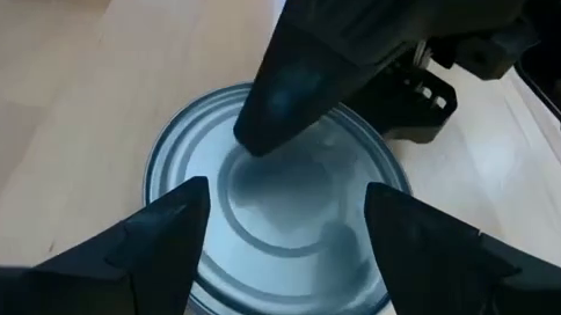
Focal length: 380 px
Tell me the gap between the fingertips and the lid seen at (279, 212). (Unit: centimetres) Leave out the unit.
Answer: 0.8
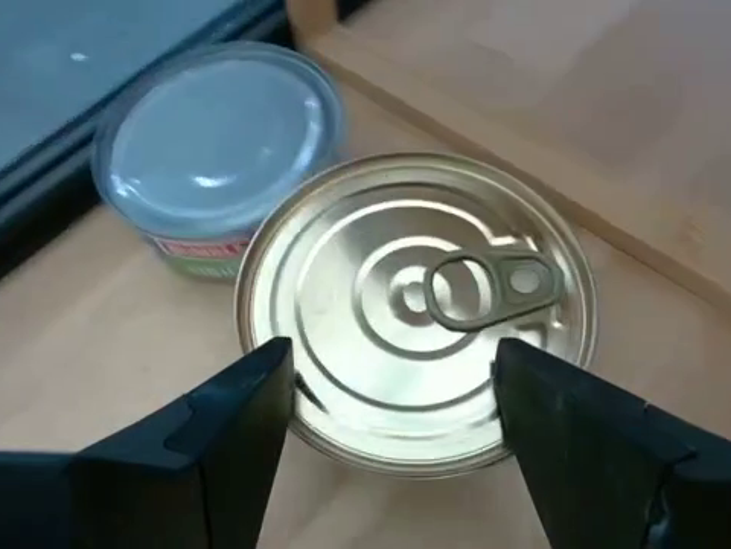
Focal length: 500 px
Tell me the gap between the fingertips and the gold pull-tab can seen at (416, 321). (Unit: centimetres) Leave out the unit.
Answer: 1.3
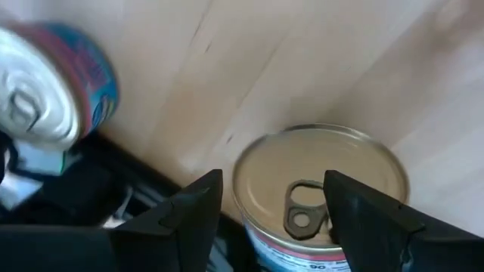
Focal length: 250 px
Tell me the gap between the fingertips and the silver-topped can seen at (45, 83). (Unit: centimetres) Leave out the unit.
Answer: 14.2
